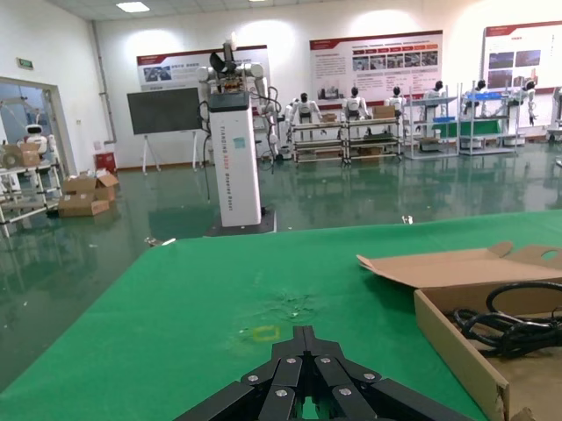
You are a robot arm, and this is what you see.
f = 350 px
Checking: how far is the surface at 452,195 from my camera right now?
3.74 meters.
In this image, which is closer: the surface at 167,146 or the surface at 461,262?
The surface at 461,262.
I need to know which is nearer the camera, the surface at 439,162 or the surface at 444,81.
The surface at 439,162.
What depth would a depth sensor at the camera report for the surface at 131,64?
6.53 meters.
